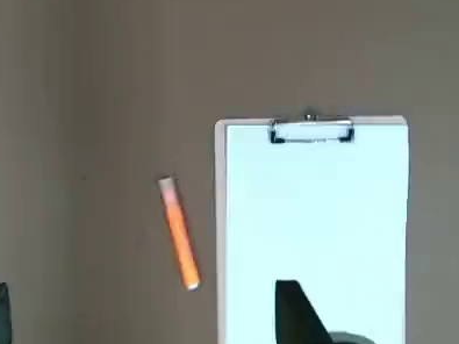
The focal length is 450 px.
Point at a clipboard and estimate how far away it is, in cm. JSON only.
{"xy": [313, 187], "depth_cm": 52.4}
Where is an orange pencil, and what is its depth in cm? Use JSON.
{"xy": [173, 210], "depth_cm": 52.4}
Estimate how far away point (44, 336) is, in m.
0.536
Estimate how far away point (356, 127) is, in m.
0.519
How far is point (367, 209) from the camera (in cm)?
52.5
